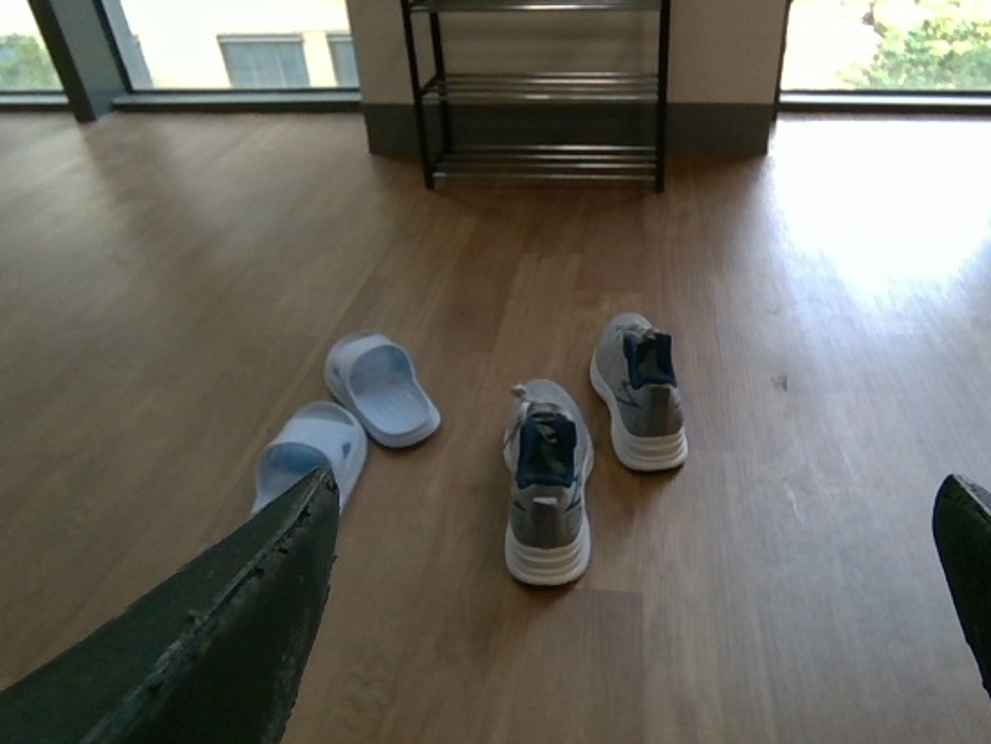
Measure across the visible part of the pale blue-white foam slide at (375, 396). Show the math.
Actual size: about 9.4 cm
Edge pixels: (356, 415), (411, 363)
Size in pixels = sqrt((411 - 356)^2 + (415 - 363)^2) = 76 px
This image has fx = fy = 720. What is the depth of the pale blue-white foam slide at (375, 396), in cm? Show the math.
Distance from the camera = focal length * actual size / size in pixels = 720 * 9.4 / 76 = 89.1 cm
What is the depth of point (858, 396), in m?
0.92
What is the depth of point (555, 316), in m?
1.10
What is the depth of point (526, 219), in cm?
140.6
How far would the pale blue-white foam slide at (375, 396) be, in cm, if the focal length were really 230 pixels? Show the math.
Distance from the camera = focal length * actual size / size in pixels = 230 * 9.4 / 76 = 28.4 cm
